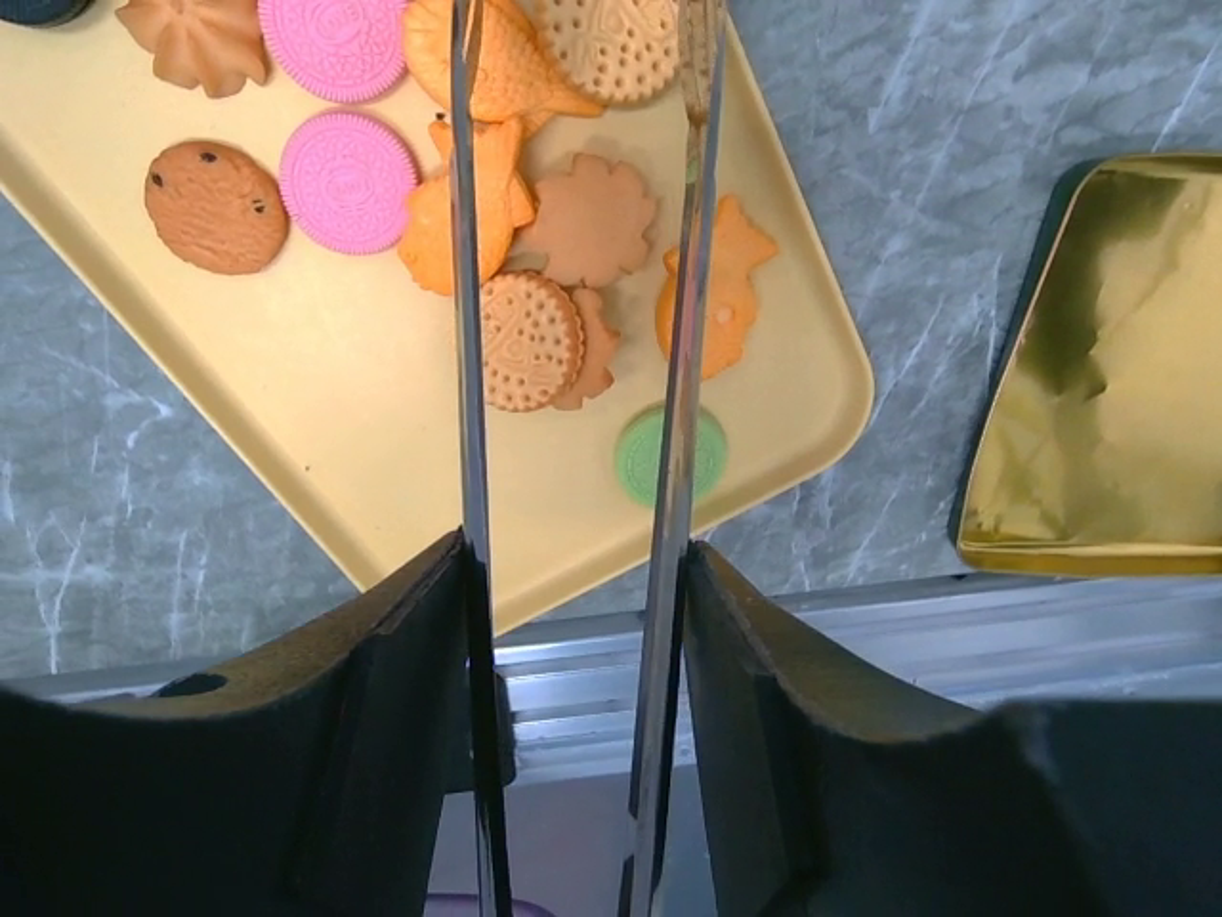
Q: Any idea how wide the orange cookie at (596,209) is?
A: about 36 mm
Q: Guess how far the yellow tray at (1096,482) is from the lens.
A: about 332 mm
